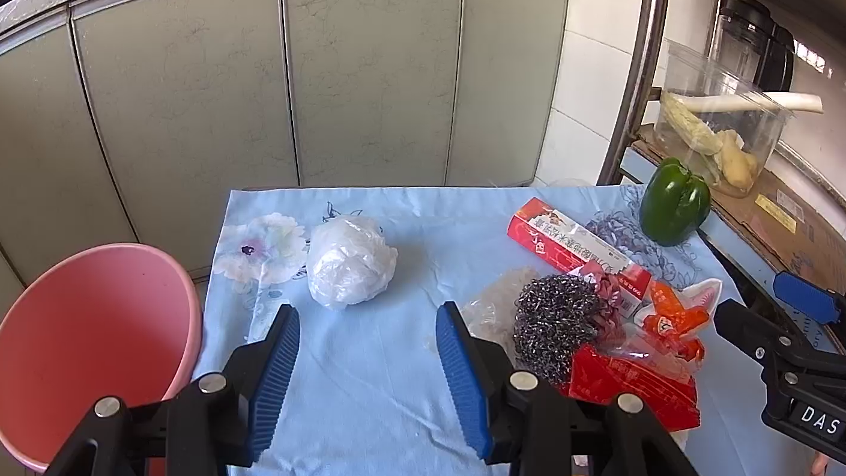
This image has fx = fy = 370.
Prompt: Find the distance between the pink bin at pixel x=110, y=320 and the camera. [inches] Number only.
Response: 12.5

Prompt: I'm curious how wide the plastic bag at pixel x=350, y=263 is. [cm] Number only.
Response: 6.2

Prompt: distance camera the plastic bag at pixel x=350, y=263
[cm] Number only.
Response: 23.6

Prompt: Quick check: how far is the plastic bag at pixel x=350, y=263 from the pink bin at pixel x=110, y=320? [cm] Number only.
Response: 29.1

